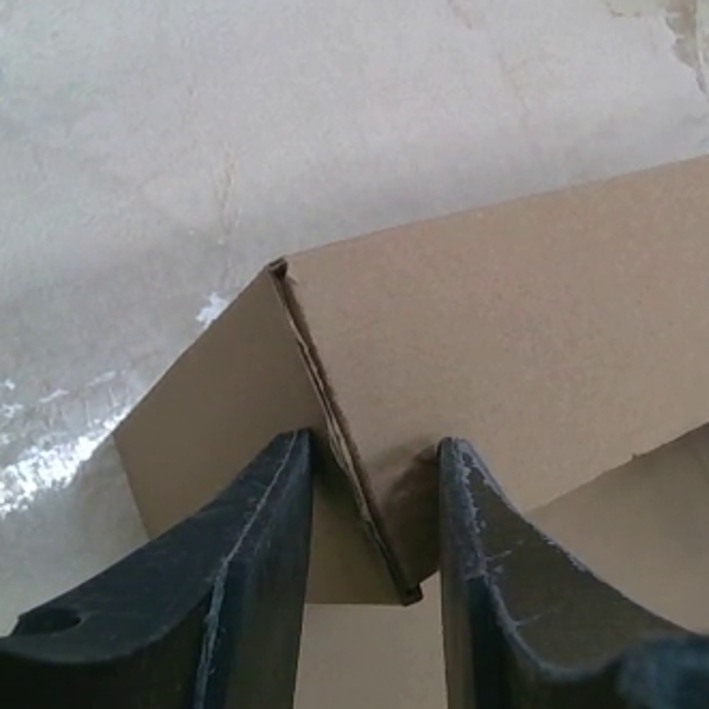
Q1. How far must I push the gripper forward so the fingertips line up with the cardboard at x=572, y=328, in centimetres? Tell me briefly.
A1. Estimated 3 cm.

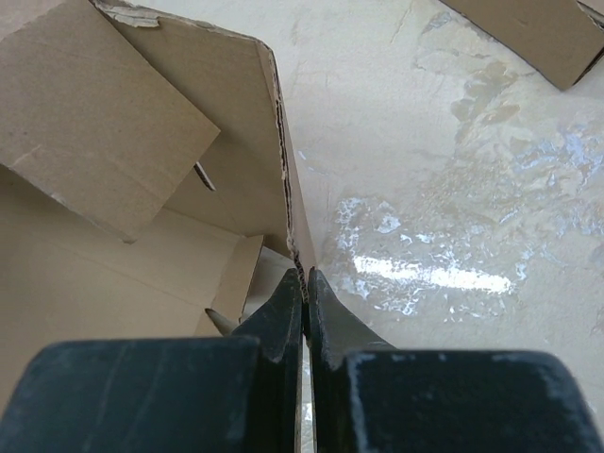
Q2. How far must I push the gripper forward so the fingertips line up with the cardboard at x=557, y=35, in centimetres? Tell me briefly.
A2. Estimated 18 cm.

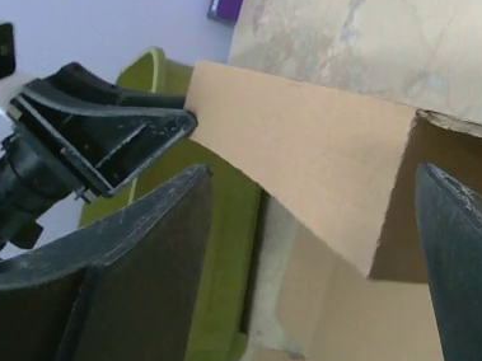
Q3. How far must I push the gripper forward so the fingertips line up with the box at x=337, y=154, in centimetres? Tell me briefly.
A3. Estimated 3 cm.

